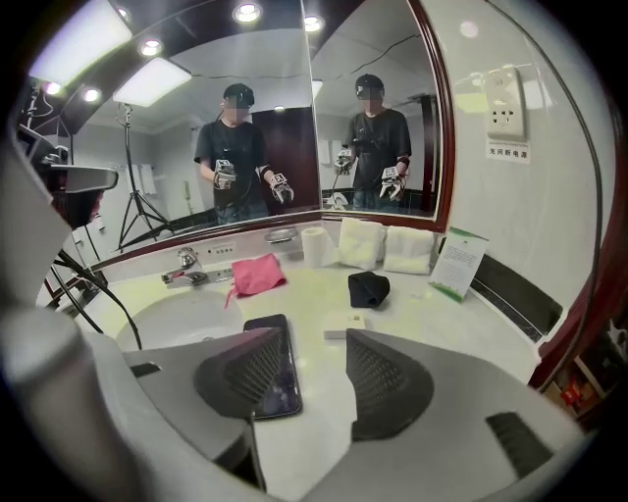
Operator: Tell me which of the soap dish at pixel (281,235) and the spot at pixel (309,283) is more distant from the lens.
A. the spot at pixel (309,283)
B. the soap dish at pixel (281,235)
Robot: B
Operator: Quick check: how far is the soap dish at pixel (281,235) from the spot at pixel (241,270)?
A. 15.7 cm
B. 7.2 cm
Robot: A
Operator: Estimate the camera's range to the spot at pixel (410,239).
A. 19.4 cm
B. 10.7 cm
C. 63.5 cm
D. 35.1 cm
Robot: D
